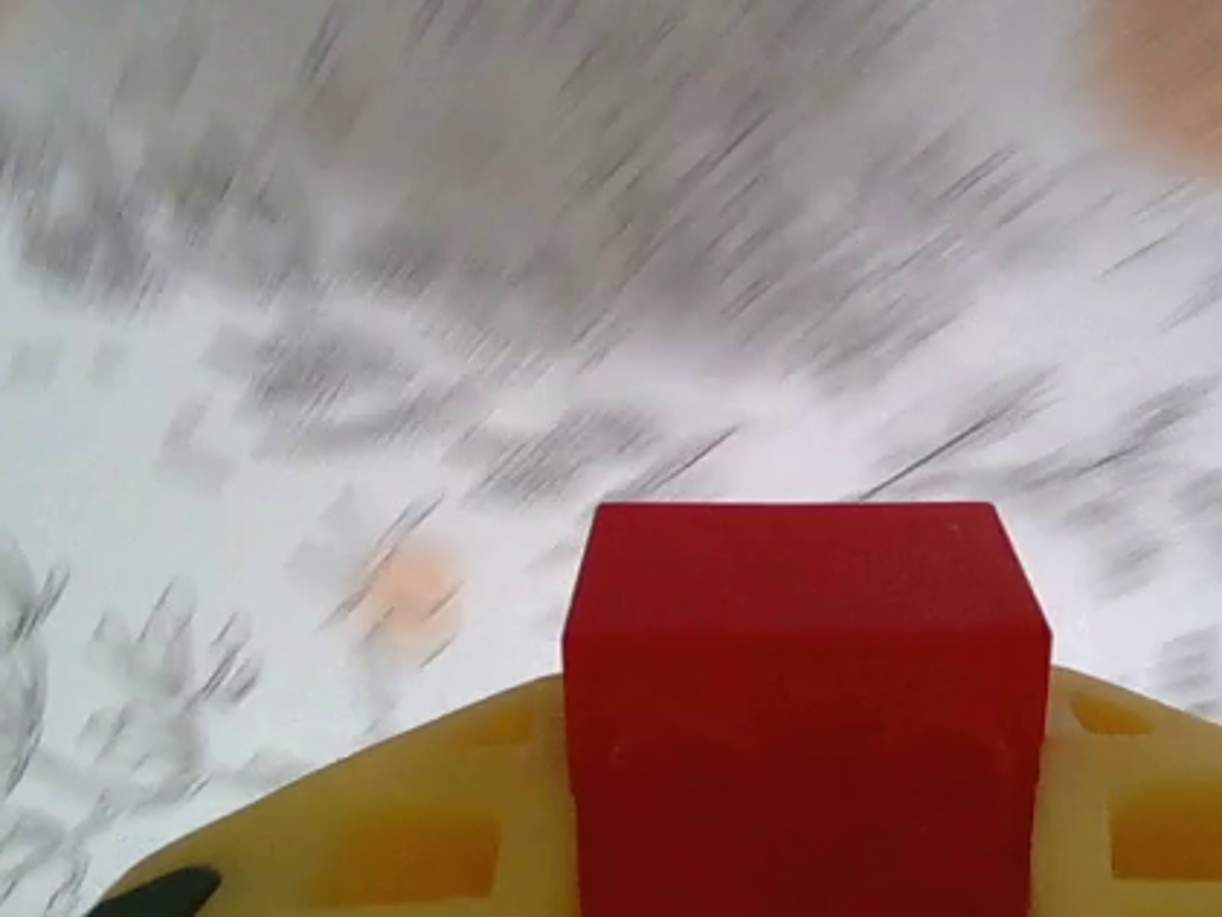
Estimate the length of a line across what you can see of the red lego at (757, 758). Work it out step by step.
Actual size ≈ 2.8 cm
Endpoints: (570, 758), (1037, 758)
Apparent size = 1037 - 570 = 467 px
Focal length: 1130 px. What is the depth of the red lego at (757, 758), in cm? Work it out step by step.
Distance = focal length × actual size / apparent size = 1130 × 2.8 / 467 = 6.8 cm
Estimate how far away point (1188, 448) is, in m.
0.171
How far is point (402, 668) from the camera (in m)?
0.161
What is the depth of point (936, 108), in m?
0.158
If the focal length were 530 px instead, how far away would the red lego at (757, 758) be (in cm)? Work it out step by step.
Distance = focal length × actual size / apparent size = 530 × 2.8 / 467 = 3.2 cm
